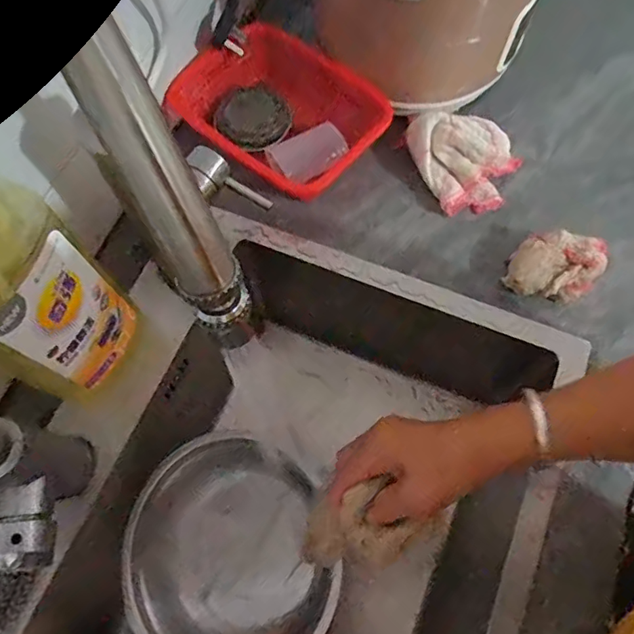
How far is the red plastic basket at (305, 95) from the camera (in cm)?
54.8
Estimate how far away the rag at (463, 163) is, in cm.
53.4
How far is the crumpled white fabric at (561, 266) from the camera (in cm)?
49.6
